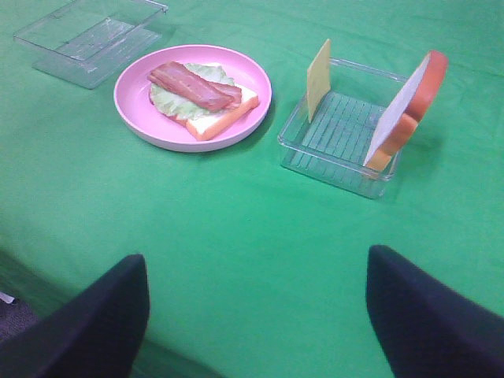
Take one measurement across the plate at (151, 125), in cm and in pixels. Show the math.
True span ~ 20.0 cm
Opposite edges: (114, 98), (271, 98)
Span in pixels = 271 - 114 = 157 px
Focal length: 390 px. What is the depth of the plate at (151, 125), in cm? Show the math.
Distance = focal length * true span / span in pixels = 390 * 20.0 / 157 = 49.7 cm
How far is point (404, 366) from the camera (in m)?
0.10
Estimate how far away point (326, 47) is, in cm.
52.7
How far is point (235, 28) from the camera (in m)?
0.68
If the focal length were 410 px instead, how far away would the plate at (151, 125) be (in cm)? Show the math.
Distance = focal length * true span / span in pixels = 410 * 20.0 / 157 = 52.2 cm
